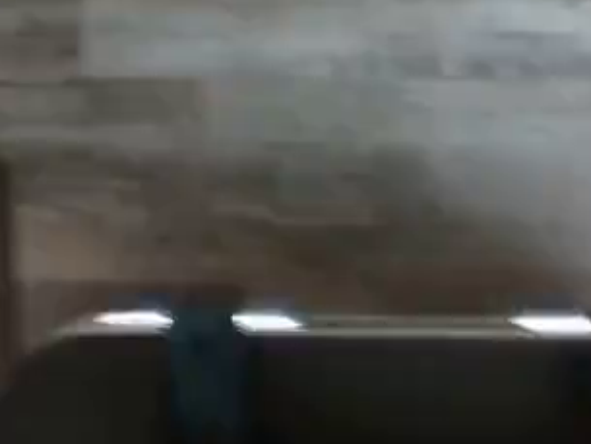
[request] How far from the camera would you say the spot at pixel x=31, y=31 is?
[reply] That's 1003 millimetres.
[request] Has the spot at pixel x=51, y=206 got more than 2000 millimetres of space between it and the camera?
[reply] No.
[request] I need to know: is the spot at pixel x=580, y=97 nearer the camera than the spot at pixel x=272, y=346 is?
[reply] No.
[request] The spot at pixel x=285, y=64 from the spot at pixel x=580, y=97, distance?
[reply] Best guess: 252 millimetres.
